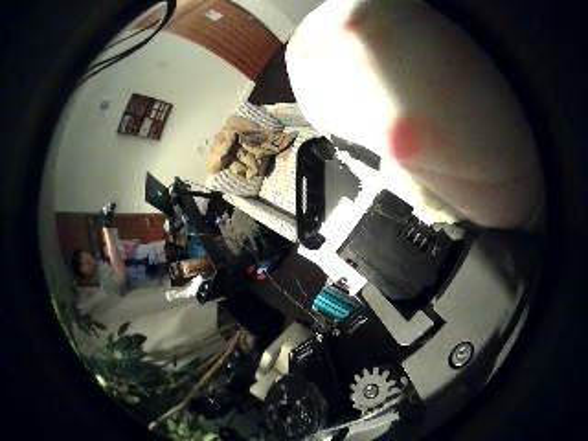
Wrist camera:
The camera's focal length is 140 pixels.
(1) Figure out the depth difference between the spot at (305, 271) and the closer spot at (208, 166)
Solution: 0.54 m
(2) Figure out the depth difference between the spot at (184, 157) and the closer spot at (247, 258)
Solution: 0.83 m
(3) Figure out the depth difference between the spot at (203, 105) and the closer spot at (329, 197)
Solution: 1.00 m
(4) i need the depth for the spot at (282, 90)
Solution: 1.52 m
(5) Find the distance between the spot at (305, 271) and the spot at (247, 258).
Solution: 0.68 m
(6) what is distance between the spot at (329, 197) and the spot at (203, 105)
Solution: 2.34 m
